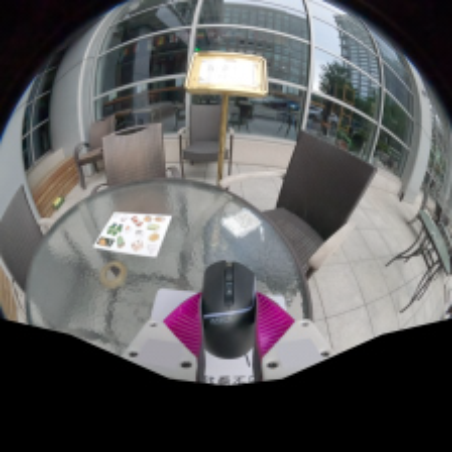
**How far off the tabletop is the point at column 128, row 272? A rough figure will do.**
0 centimetres

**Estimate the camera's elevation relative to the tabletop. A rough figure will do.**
33 centimetres

